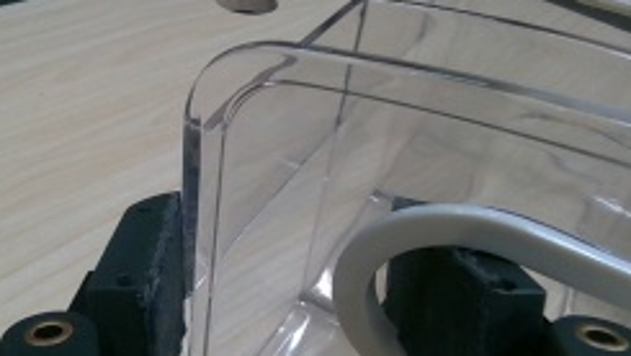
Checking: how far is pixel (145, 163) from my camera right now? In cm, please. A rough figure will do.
28 centimetres from the camera.
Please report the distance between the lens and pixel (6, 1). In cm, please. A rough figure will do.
180 centimetres.
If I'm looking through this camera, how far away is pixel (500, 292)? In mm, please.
75 millimetres or so.
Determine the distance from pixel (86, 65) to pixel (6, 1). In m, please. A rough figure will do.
~1.80 metres
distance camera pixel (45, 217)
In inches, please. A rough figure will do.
Its depth is about 9 inches.
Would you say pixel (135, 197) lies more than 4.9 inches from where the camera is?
yes
